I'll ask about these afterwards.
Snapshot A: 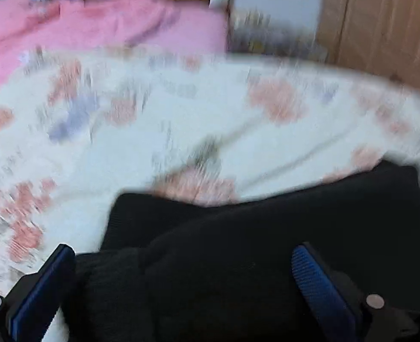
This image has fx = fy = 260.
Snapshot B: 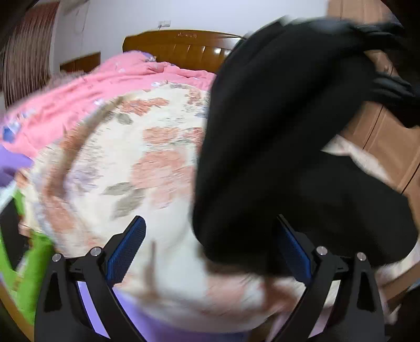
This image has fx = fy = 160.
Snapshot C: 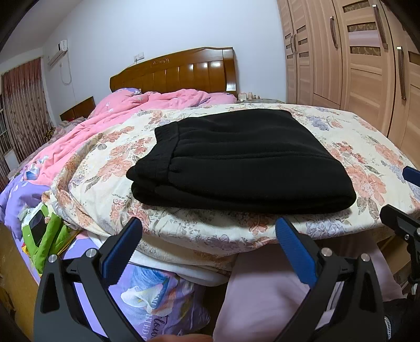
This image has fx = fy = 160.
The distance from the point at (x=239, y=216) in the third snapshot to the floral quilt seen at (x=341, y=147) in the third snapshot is 30.0 cm.
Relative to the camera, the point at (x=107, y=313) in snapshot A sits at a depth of 10.0 cm.
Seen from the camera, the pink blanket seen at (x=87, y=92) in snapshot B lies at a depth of 55.4 cm.
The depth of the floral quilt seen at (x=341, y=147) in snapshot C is 27.6 cm.
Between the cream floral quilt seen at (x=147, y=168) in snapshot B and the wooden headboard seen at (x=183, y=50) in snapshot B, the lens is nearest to the cream floral quilt.
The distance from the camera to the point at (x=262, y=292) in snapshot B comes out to 11.4 cm.
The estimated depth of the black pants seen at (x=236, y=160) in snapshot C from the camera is 18.1 cm.
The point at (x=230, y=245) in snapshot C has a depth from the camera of 17.8 cm.
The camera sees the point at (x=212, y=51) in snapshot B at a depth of 137.1 cm.
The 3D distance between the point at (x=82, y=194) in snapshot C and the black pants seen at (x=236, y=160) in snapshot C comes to 32.9 cm.
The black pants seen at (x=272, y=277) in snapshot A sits 11.5 cm from the camera.
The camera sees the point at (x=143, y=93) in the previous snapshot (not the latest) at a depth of 42.6 cm.
